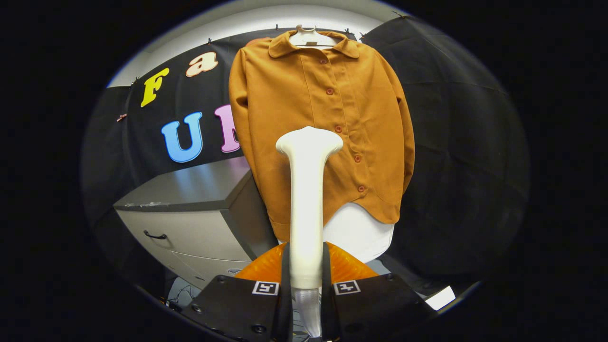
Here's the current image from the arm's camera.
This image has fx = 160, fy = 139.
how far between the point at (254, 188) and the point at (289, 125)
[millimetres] As the crow flies, the point at (254, 188) to the point at (289, 125) is 168 millimetres.
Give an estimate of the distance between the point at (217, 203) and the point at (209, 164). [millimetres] In the real scene, the point at (217, 203) and the point at (209, 164) are separated by 343 millimetres, point to point.
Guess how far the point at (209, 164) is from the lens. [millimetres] The camera is separated from the point at (209, 164) by 445 millimetres.
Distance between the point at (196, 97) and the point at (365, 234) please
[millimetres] Taking depth into account, the point at (196, 97) and the point at (365, 234) are 1115 millimetres apart.
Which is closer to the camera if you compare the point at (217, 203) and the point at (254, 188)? Depth-wise, of the point at (217, 203) and the point at (254, 188), the nearer is the point at (217, 203).
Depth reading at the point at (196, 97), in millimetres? The camera is separated from the point at (196, 97) by 612 millimetres.
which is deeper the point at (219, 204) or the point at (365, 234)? Of the point at (219, 204) and the point at (365, 234), the camera is farther from the point at (365, 234).
